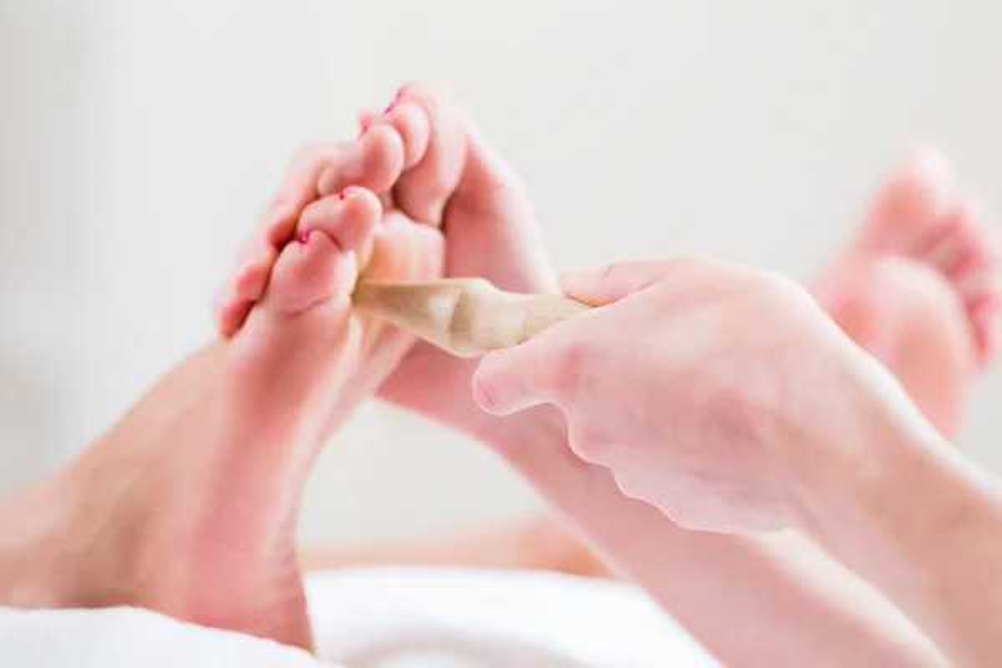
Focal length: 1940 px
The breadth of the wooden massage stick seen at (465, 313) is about 3cm.
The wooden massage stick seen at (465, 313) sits 67cm from the camera.
